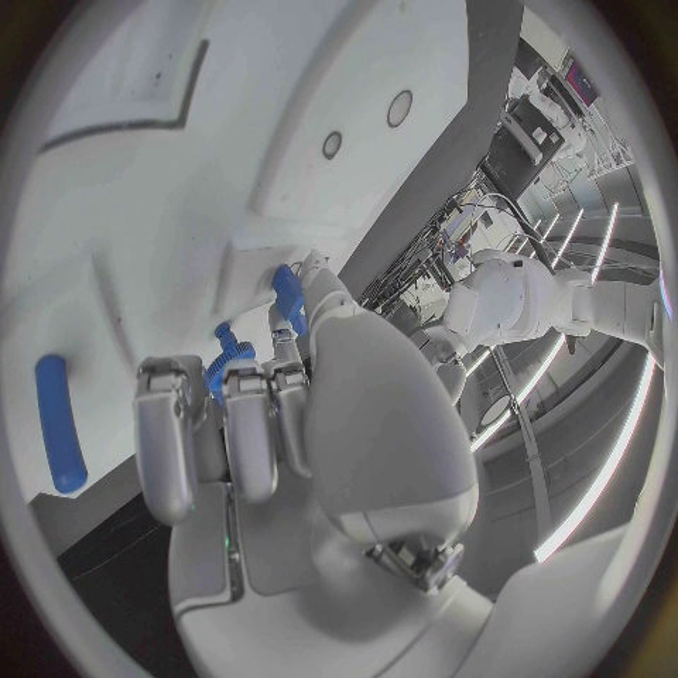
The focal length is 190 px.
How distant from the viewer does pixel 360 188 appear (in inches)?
4.94

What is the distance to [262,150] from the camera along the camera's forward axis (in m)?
0.06

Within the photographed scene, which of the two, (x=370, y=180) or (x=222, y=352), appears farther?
(x=222, y=352)

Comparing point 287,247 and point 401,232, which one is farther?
point 401,232

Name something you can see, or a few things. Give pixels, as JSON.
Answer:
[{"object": "blue peg", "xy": [60, 421]}, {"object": "board", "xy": [170, 185]}]

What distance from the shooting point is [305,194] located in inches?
3.72

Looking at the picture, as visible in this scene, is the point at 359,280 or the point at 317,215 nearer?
the point at 317,215

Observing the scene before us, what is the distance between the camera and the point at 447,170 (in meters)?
0.24

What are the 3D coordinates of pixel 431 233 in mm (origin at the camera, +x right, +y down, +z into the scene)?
(313, -267, 522)

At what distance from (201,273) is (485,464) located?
395.0cm

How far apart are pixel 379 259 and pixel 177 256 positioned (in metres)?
0.37

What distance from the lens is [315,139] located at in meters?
0.07

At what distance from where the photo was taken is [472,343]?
0.713 feet

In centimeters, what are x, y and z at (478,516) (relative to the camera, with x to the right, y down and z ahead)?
(188.0, 184.3, 161.9)

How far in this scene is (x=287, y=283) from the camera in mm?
124

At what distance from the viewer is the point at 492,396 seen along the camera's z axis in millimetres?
3368

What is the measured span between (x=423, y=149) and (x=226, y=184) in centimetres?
17.8

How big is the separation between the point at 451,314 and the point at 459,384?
0.08 metres
